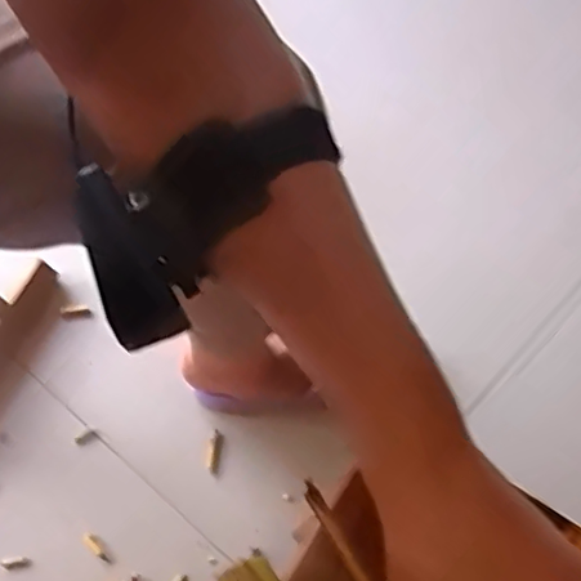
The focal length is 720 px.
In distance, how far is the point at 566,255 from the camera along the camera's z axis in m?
1.369

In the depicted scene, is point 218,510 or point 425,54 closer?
point 218,510

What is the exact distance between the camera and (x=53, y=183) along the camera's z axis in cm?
38.6

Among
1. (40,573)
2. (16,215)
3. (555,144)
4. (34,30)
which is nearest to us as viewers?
(34,30)

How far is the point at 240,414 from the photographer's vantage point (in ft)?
2.455

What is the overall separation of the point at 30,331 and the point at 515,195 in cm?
96.6

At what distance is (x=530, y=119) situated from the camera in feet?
4.436

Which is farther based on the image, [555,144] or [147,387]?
[555,144]

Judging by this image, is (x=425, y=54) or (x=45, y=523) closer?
(x=45, y=523)

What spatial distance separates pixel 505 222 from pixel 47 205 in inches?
46.38

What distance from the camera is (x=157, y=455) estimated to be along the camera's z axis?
73.9 cm

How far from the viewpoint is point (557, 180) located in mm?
1378

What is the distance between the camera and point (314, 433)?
0.743 m

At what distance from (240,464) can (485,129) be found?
0.900m

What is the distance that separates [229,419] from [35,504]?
22.3 centimetres

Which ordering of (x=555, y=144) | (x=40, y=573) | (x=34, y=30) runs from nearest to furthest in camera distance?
(x=34, y=30) < (x=40, y=573) < (x=555, y=144)

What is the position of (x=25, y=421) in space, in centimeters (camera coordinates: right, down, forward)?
(-28.7, 14.3, 75.0)

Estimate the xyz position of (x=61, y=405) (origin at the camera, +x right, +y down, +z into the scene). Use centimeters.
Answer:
(-24.9, 12.5, 75.7)

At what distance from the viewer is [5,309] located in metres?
0.778

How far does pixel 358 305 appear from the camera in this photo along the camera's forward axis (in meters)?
0.252

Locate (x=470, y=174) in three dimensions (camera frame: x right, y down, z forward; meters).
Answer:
(0.327, -0.199, 1.423)

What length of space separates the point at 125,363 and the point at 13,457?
156 mm

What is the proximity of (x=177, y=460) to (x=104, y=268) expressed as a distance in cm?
48.6
